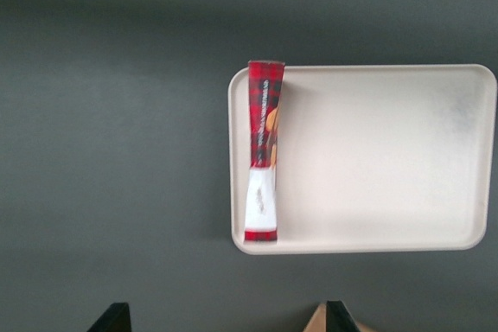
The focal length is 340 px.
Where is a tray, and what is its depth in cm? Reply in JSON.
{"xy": [385, 149], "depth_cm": 48.7}
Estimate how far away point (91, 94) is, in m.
0.475
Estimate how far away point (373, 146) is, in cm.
48.7
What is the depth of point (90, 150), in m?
0.486
